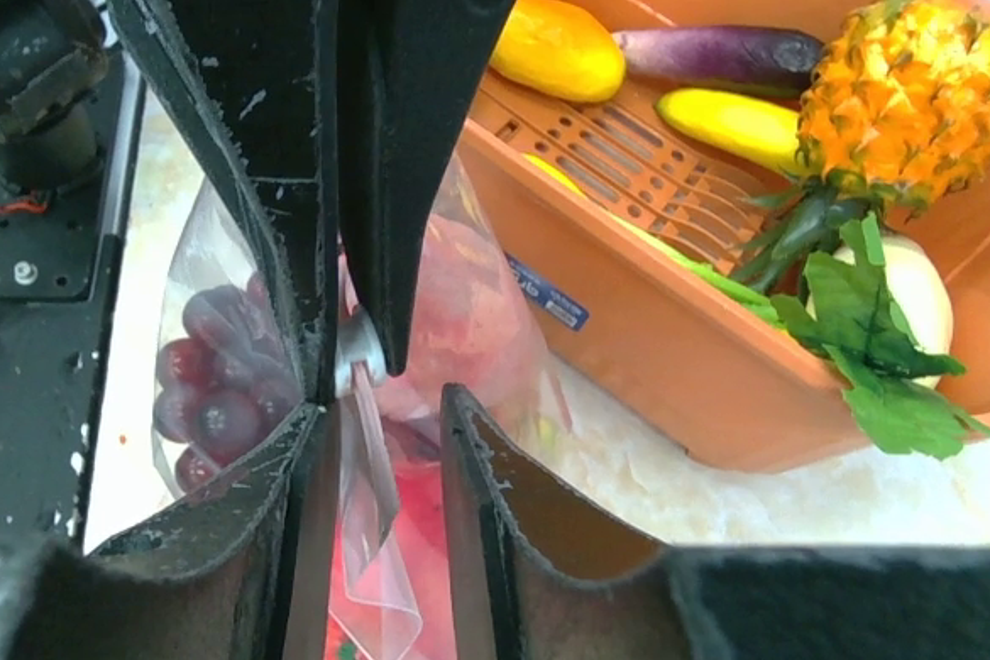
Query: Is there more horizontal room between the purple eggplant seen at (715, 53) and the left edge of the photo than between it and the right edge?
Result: yes
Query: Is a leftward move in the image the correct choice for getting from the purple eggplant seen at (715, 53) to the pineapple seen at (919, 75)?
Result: no
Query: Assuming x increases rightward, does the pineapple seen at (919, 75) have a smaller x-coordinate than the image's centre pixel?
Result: no
